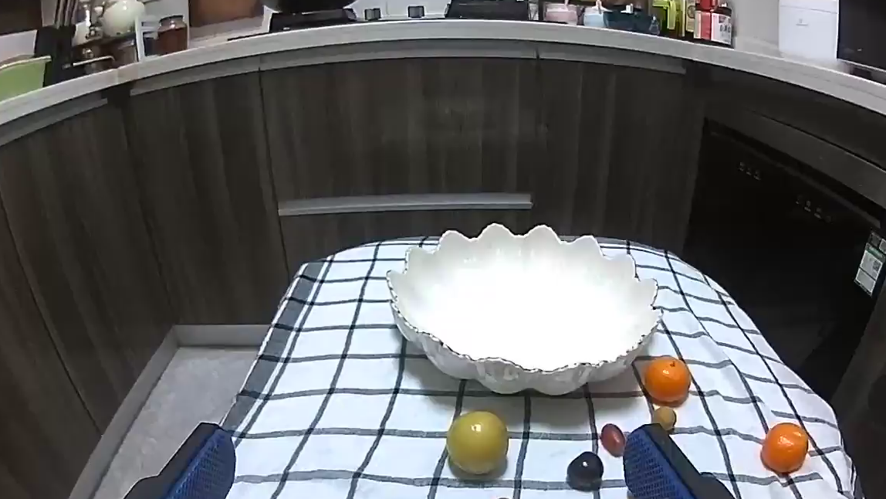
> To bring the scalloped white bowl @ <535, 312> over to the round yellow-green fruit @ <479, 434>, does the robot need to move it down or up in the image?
down
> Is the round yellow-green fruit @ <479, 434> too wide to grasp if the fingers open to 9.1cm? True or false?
false
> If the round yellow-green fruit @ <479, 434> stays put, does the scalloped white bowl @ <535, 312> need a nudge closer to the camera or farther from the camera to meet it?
closer
